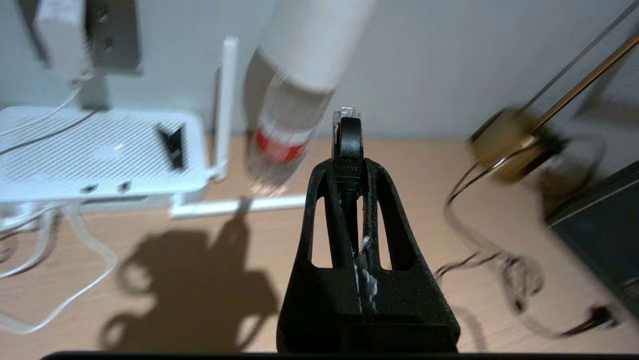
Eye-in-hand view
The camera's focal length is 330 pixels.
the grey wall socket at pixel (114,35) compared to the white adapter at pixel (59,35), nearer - the white adapter
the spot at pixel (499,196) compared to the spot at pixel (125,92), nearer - the spot at pixel (125,92)
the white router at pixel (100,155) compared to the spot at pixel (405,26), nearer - the white router at pixel (100,155)
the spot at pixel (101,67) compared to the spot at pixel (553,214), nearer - the spot at pixel (101,67)
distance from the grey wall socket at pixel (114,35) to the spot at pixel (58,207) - 17.5 cm
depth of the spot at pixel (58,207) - 31.4 cm
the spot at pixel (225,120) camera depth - 35.6 cm
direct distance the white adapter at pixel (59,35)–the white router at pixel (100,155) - 12.5 cm
